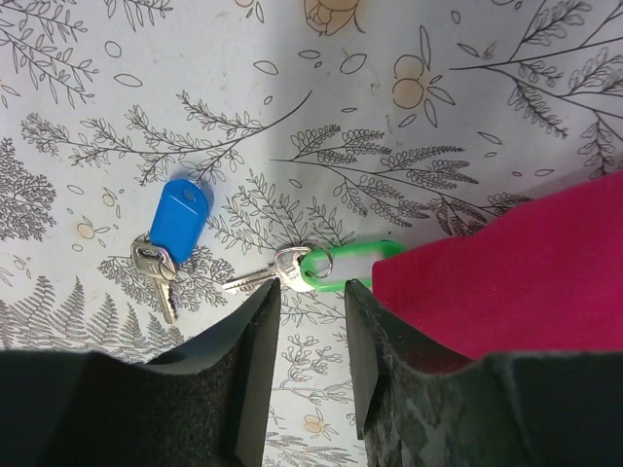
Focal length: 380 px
Operator: In which direction, leftward or rightward from the camera, would a sideways sweep of the blue key at 182,211 bring it into contact with the green key at 353,260?
Robot: rightward
Operator: If you sort the green key at 353,260 and the blue key at 182,211 by negative x ascending, which is at index 0, the blue key at 182,211 or the green key at 353,260?
Robot: the green key
Operator: After a horizontal flip of this frame, like a selfie preview, where would the red cloth at 532,282 appear: left or right?
Robot: left
